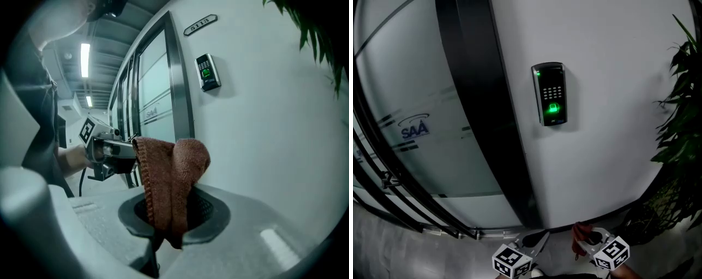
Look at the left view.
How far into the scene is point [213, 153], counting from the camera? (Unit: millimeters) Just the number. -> 346
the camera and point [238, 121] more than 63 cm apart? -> No
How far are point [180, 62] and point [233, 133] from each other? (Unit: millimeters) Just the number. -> 478
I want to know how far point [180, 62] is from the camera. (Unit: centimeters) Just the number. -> 37.6
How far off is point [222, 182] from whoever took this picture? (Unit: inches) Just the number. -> 12.7
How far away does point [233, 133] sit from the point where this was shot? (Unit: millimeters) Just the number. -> 284
